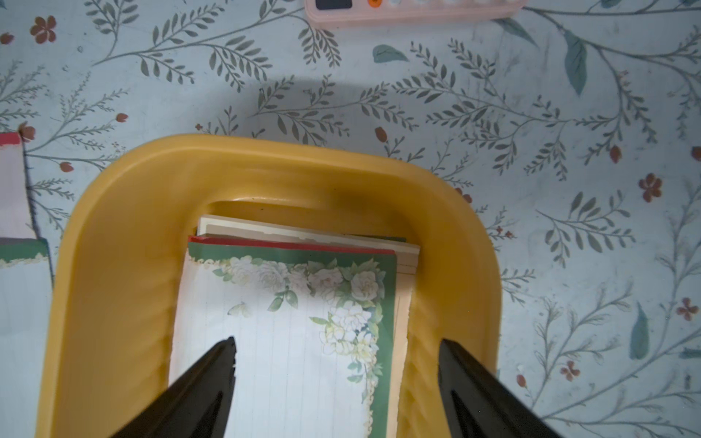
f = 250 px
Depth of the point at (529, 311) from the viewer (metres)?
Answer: 0.164
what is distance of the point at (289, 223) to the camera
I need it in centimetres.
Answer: 15.1
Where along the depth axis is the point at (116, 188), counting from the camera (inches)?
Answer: 3.7
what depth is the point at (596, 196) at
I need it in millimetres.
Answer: 165
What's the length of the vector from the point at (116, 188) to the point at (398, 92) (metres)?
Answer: 0.154
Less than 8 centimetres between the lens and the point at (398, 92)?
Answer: No
